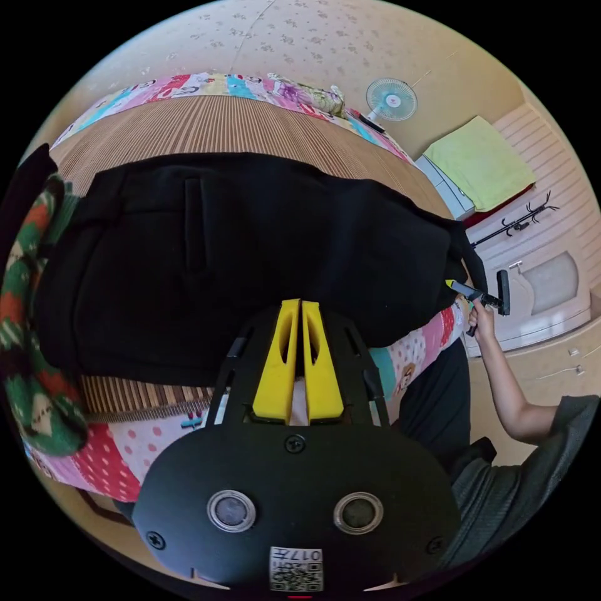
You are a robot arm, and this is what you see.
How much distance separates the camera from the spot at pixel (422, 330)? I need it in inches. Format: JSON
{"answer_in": 12.6}
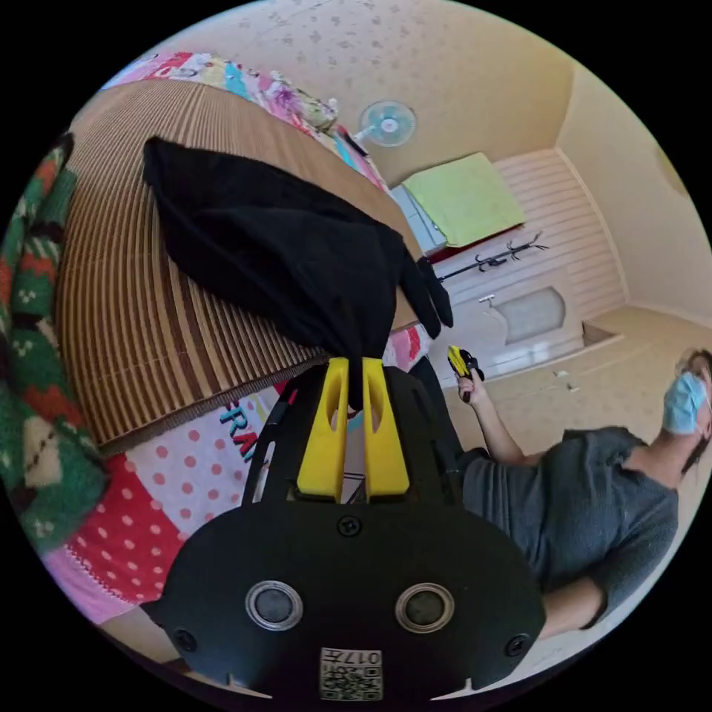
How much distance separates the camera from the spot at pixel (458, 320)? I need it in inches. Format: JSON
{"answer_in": 94.8}
